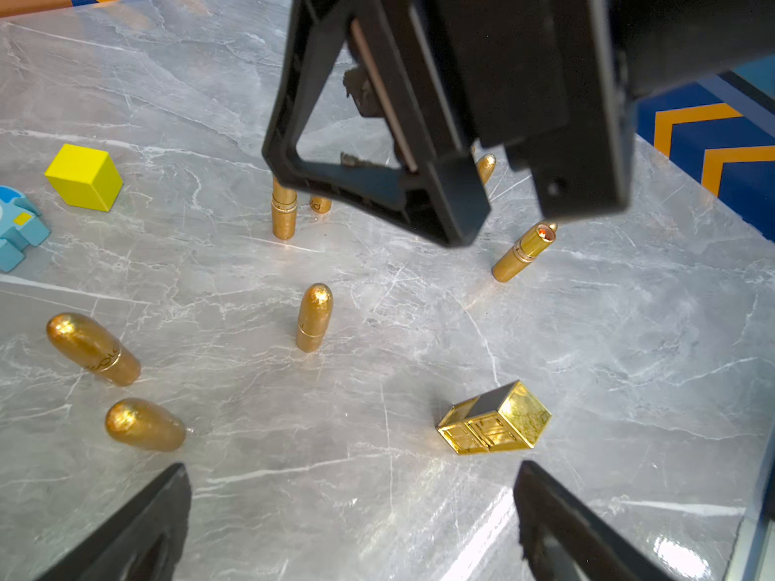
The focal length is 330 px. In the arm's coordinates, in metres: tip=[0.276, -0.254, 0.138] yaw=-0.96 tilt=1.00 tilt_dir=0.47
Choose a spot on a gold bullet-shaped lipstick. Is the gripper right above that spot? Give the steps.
Gold bullet-shaped lipstick: at (79, 337)
Where the gripper would land: (312, 485)
Gap right in the picture ≈ -0.114 m
Gap up in the picture ≈ 0.054 m
Picture right, in the arm's axes = (cos(yaw), sin(yaw)) = (cos(-0.96), sin(-0.96)) = (0.574, -0.819)
Picture up, in the arm's axes = (-sin(yaw), cos(yaw)) = (0.819, 0.574)
Move = gap right × picture right + gap up × picture up = -0.114 × (0.574, -0.819) + 0.054 × (0.819, 0.574) = (-0.021, 0.124) m
Target = tip + move = (0.276, -0.254) + (-0.021, 0.124) = (0.255, -0.130) m
Distance to move = √((-0.021)² + 0.124²) = 0.126 m
Lined up (within 0.02 m)? 0.126 ≥ 0.02, so no
